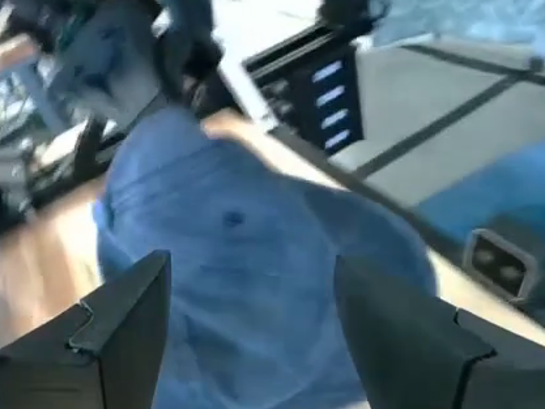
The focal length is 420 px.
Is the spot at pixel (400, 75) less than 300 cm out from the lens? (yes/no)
yes

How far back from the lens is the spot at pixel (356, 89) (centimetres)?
71.3 cm

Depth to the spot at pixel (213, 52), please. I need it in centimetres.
27.5 cm

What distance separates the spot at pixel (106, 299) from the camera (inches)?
2.9 in

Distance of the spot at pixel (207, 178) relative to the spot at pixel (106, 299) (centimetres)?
12.2 cm

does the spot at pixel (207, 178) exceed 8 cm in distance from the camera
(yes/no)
yes

